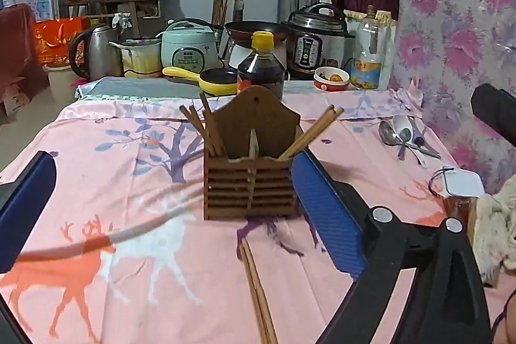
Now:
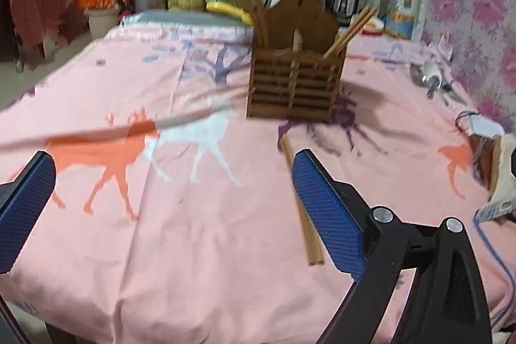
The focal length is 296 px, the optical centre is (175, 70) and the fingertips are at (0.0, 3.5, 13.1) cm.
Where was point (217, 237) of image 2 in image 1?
out of view
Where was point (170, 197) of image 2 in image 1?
[130, 320]
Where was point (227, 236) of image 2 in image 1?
out of view
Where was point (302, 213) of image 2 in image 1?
[261, 326]
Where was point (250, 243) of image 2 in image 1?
out of view
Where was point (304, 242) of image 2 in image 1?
out of view
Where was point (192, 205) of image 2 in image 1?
[152, 327]
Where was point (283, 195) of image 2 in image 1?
[243, 309]
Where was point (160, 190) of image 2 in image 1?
[119, 313]
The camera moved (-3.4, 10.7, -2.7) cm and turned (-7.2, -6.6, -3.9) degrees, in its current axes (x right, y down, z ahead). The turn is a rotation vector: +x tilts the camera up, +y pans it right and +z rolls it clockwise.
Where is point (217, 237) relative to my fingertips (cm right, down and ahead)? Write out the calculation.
Same point in image 1: out of view, so can't triangulate
Depth by eye ≈ 26.0 cm
Right of the camera ≈ 4.3 cm
Down from the camera ≈ 16.6 cm
From the fingertips = (right, down, depth) - fingertips = (4.3, 16.6, 26.0) - (0.0, 3.5, 13.1) = (4.3, 13.1, 12.9) cm
Between the fingers? no
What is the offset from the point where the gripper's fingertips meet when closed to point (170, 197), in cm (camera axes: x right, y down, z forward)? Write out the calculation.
Same point in image 1: (130, 320)
Lens distortion: too large to triangulate
Depth by eye ≈ 31.3 cm
Right of the camera ≈ -0.5 cm
Down from the camera ≈ 14.3 cm
From the fingertips = (right, down, depth) - fingertips = (-0.5, 14.3, 31.3) - (0.0, 3.5, 13.1) = (-0.5, 10.8, 18.2) cm
Between the fingers? no
